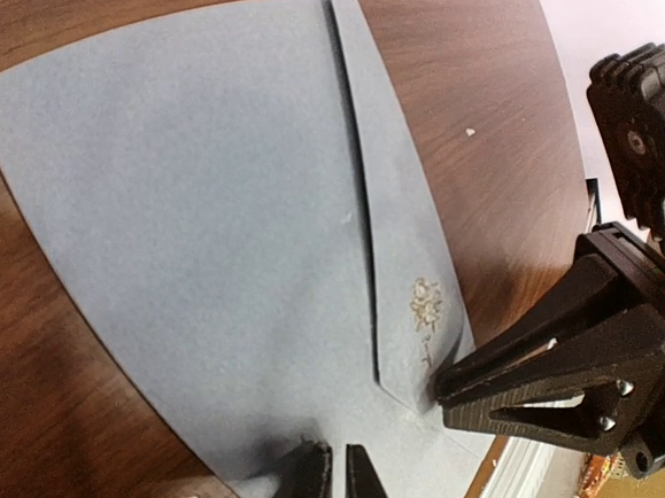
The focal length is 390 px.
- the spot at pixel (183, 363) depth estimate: 7 centimetres
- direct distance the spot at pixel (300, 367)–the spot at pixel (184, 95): 7 centimetres
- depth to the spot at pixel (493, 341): 13 centimetres
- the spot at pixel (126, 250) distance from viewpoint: 6 centimetres
